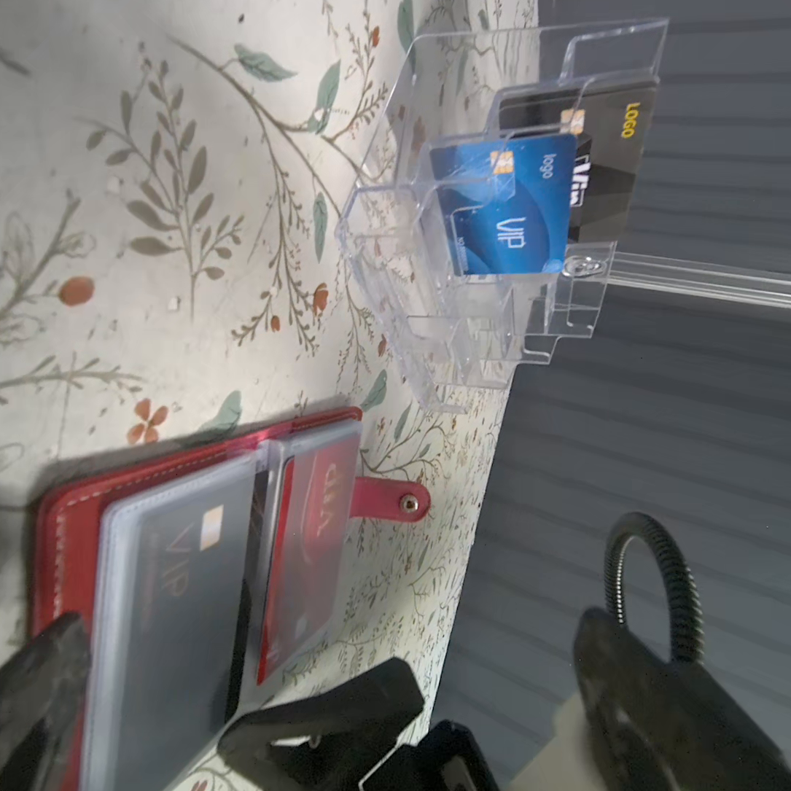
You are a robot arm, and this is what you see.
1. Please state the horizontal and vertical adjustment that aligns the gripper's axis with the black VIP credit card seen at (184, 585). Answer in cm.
Left 3.9 cm; down 2.4 cm
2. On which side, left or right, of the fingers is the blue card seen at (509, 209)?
Right
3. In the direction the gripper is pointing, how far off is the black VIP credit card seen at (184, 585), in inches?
About 1.2 in
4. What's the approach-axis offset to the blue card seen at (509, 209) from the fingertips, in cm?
About 15.7 cm
